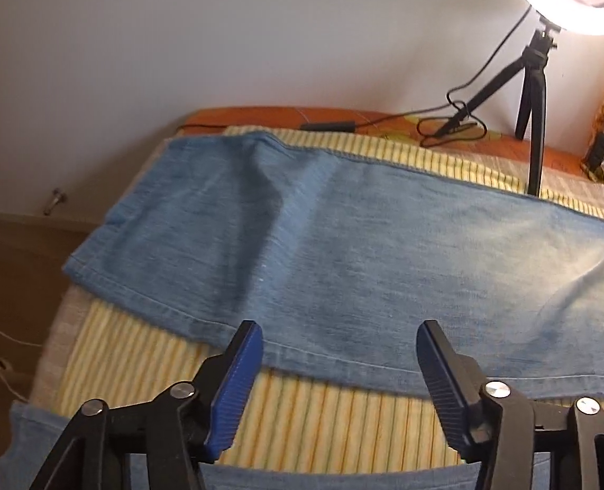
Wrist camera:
Which is farther out, the yellow striped cloth at column 346, row 425 or the light blue denim pants at column 346, row 251?

the light blue denim pants

depth from camera for point column 272, row 143
Roughly is fine.

36 cm

For point column 564, row 157 and point column 182, row 215, which is farther from the camera?

point column 564, row 157

does point column 173, row 38 exceed 16 cm in distance from the camera
True or false?

true

